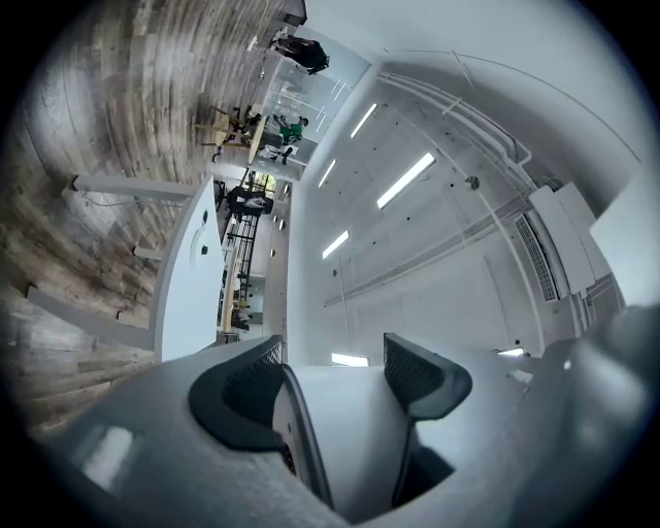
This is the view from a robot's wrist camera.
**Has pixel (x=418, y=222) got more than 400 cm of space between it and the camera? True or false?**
False.

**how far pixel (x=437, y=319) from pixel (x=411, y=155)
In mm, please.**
3291 mm.

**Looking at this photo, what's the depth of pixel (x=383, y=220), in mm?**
3335 mm.

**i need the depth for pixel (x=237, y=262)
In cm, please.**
202.0 cm.

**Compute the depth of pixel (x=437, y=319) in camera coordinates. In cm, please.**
188.1 cm.

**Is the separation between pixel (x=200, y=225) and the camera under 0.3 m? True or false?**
False.

